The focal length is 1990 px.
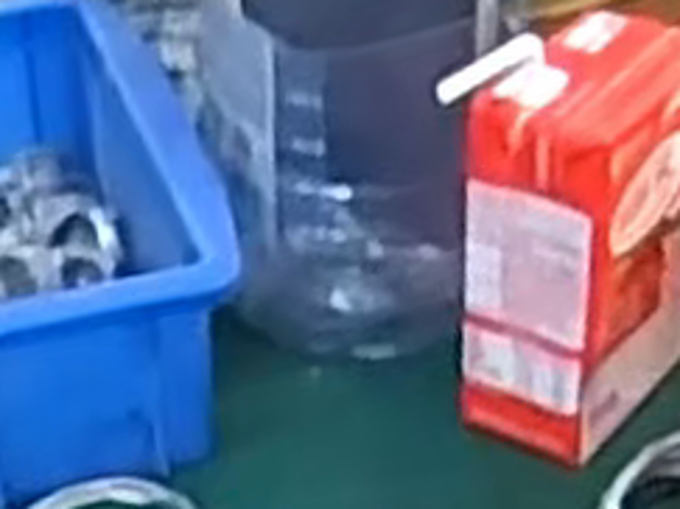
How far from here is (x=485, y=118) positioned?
1.726 ft

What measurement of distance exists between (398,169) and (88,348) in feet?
0.414

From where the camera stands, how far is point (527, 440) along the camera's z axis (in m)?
0.568

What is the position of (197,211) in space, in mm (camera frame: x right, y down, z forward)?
(-40, -12, 553)

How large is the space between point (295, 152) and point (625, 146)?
0.102 meters

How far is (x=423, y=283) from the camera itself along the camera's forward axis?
0.620 metres

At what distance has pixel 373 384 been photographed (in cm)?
59.8

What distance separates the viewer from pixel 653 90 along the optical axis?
533 mm

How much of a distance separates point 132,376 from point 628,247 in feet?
0.460

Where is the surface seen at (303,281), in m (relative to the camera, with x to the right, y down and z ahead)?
(-0.011, 0.008, 0.609)

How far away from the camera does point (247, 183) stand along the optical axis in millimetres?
600

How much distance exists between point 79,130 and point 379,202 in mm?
115

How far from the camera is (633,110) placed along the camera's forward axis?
0.524m

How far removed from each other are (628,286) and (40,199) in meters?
0.195

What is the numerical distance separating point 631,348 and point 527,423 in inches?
1.47

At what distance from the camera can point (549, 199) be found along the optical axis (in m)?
0.522

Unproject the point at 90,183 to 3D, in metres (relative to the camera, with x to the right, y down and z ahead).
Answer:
(-0.083, -0.024, 0.660)

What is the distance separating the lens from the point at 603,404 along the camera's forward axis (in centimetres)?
56.7
